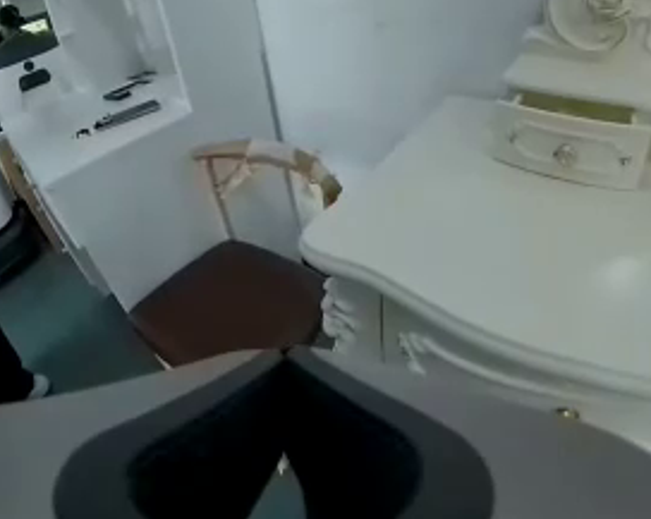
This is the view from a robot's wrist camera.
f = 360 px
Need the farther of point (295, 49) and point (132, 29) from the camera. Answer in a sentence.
Checking point (295, 49) against point (132, 29), the farther from the camera turns out to be point (132, 29).
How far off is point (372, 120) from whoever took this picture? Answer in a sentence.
In this image, the depth of point (372, 120) is roughly 81.4 cm.
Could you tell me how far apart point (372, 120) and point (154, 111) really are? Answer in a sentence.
The distance separating point (372, 120) and point (154, 111) is roughly 55.7 cm.
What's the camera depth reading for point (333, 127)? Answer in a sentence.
The camera is separated from point (333, 127) by 90.0 cm.
